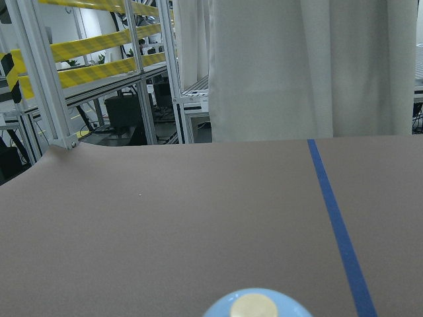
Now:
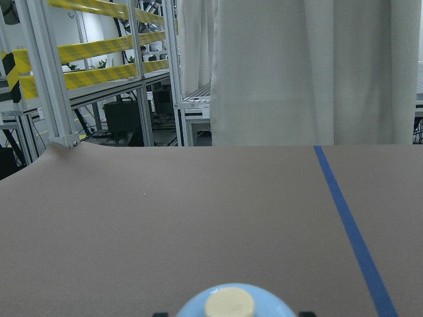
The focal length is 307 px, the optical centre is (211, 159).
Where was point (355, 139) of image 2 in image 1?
[354, 127]
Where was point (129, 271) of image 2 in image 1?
[124, 272]
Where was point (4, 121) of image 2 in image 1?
[6, 121]
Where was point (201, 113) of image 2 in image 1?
[200, 107]
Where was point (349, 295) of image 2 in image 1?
[331, 290]
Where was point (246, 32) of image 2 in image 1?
[241, 24]
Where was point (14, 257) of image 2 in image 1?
[16, 261]
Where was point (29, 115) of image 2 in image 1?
[30, 115]
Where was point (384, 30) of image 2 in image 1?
[381, 16]
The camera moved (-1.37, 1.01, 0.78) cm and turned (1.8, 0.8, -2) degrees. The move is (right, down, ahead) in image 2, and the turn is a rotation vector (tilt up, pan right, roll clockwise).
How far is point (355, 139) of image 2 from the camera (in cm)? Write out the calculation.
Same point in image 1: (354, 127)
Lens distortion: small
With the camera's turn undone = (354, 127) rotated by (-1.8, -0.8, 2) degrees = (349, 142)
Parallax in x = 349 - 355 = -6 px, too small to triangulate
Depth ~ 97.9 cm
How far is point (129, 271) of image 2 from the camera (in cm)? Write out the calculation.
Same point in image 1: (124, 272)
Lens distortion: small
With the camera's turn undone = (124, 272) rotated by (-1.8, -0.8, 2) degrees = (114, 280)
Parallax in x = 114 - 129 = -15 px
Pixels from centre = 114 - 211 = -97 px
Depth = (focal length * move right - pixels from centre * move ahead) / parallax = (307 * (-1.37) - (-97) * 0.78) / (-15) = (-420.59 - (-75.66)) / (-15) = -344.93 / (-15) = 23.0 cm
